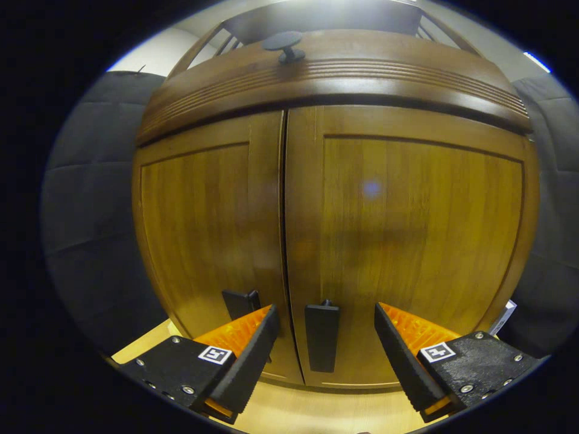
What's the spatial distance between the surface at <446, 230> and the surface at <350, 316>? Approximately 13.6 cm.
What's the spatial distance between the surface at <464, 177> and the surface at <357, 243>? Approximately 11.3 cm.
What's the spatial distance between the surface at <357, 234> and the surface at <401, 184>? Approximately 5.7 cm.
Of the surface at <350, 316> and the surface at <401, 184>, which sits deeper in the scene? The surface at <350, 316> is the more distant one.
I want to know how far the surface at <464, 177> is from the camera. I'd estimate 10.4 cm.
